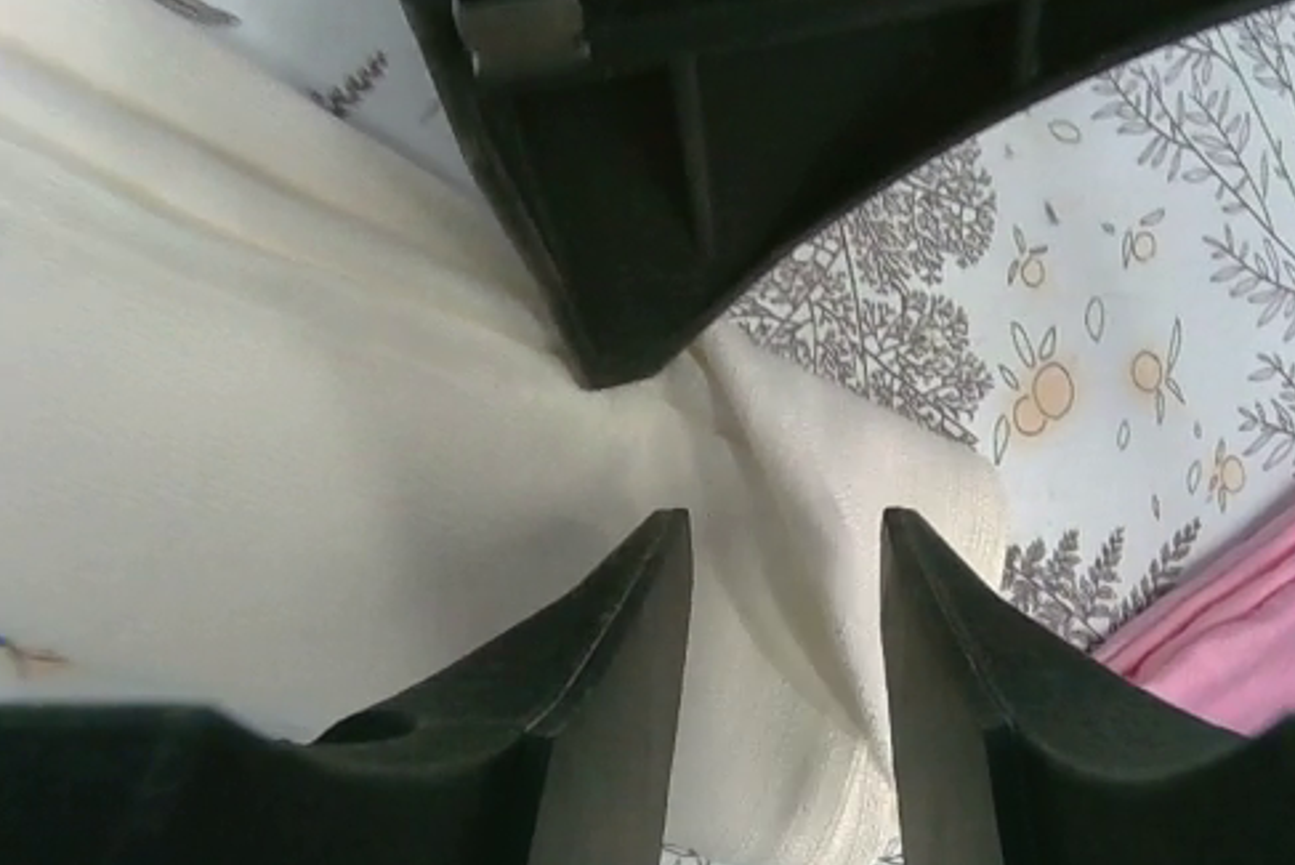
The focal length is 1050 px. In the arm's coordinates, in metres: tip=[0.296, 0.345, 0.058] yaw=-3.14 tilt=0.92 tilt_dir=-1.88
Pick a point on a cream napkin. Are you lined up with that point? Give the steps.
Cream napkin: at (275, 448)
Spot straight below the gripper: (707, 507)
Gap right in the image: about -0.069 m
Gap up in the image: about 0.012 m
Image right, in the arm's axes = (cos(yaw), sin(yaw)) = (cos(-3.14), sin(-3.14)) = (-1.000, -0.002)
Image up, in the arm's axes = (-sin(yaw), cos(yaw)) = (0.002, -1.000)
Move = gap right * image right + gap up * image up = -0.069 * (-1.000, -0.002) + 0.012 * (0.002, -1.000) = (0.069, -0.012) m
New position = tip + move = (0.296, 0.345) + (0.069, -0.012) = (0.365, 0.333) m
Length of the move = sqrt(0.069^2 + (-0.012)^2) = 0.070 m
Lined up (within 0.02 m)? 0.070 >= 0.02, so no
